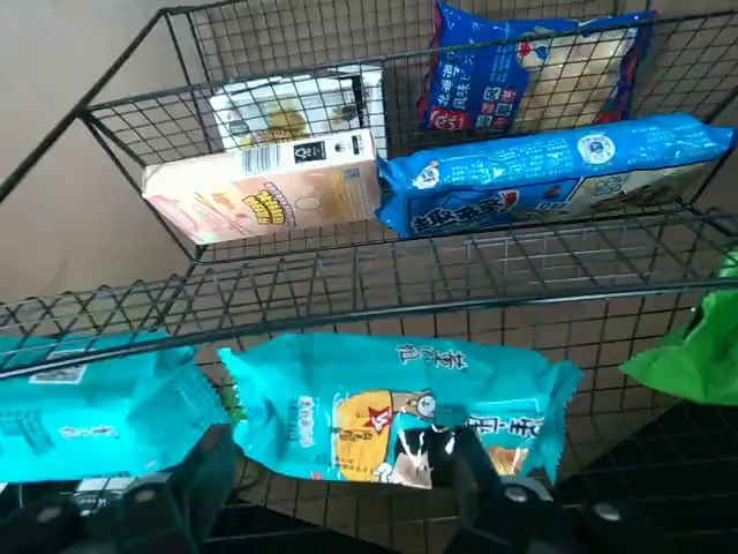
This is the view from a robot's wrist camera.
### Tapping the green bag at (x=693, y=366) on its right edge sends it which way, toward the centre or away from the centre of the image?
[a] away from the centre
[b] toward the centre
[b] toward the centre

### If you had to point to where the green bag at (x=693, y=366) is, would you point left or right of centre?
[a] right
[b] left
[a] right

